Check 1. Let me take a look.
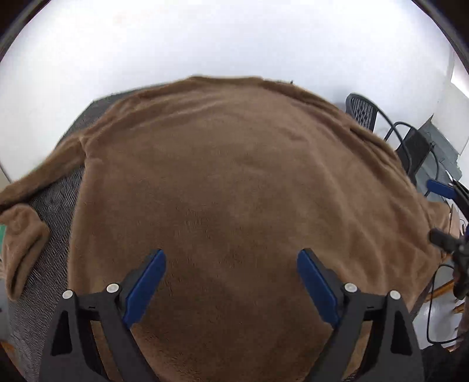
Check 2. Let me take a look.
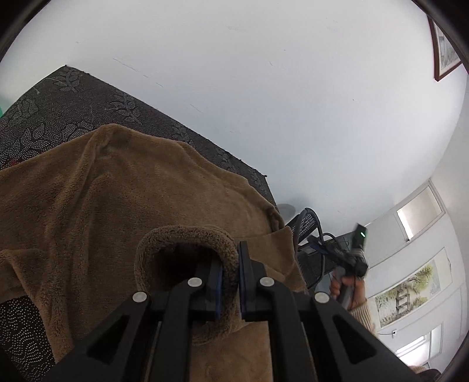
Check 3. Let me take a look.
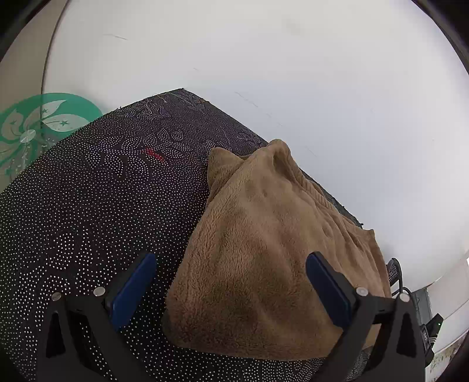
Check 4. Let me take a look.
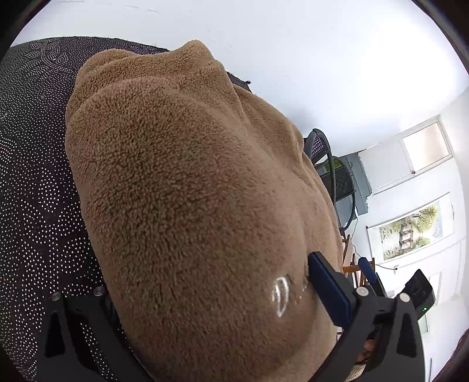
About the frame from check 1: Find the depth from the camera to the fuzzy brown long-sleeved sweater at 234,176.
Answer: 7.4 in
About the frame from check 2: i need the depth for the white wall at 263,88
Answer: 14.8 in
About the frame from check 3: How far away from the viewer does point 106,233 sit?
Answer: 3.9 in
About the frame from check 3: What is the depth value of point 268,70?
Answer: 13.5 in
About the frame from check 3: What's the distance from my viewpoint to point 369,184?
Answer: 18.3 in
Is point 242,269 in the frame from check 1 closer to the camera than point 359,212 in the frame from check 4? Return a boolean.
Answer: true
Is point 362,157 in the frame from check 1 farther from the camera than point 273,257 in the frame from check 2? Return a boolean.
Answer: false
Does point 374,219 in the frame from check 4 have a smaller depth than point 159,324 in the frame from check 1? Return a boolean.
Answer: false
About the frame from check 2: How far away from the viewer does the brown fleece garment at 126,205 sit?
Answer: 7.2 in
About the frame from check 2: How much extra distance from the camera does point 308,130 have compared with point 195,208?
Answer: 9.5 in
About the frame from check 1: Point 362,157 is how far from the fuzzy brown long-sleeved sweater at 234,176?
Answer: 9.6 in
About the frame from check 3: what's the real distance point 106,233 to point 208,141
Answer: 7.7 in
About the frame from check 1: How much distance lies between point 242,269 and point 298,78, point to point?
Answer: 29.9 in
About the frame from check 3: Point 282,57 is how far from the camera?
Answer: 12.4 in
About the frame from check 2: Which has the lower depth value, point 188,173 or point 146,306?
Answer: point 146,306
